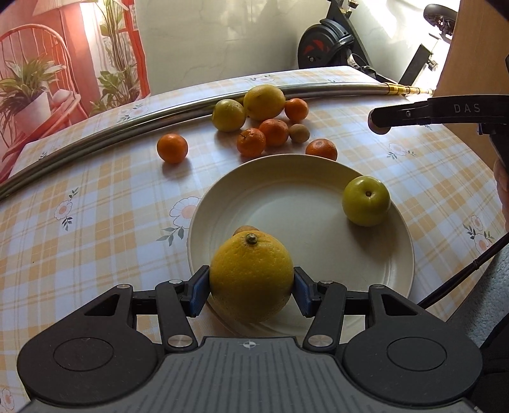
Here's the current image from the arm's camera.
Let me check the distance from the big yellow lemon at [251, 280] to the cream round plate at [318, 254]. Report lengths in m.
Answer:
0.104
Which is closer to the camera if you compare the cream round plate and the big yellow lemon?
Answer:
big yellow lemon
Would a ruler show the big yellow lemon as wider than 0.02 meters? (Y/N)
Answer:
Y
